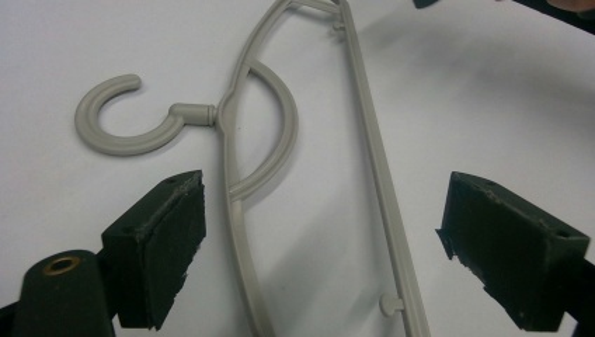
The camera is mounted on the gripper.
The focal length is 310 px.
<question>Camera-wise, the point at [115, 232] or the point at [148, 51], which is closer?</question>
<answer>The point at [115, 232].</answer>
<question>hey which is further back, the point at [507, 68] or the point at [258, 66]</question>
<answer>The point at [507, 68].</answer>
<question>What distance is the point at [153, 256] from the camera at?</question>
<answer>6.7 cm.</answer>
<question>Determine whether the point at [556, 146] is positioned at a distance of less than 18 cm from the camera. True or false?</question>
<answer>False.</answer>
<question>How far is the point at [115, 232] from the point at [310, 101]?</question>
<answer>18.6 cm.</answer>
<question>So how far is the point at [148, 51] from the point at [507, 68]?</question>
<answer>33.1 cm.</answer>
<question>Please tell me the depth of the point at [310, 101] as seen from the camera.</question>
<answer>23.2 cm.</answer>
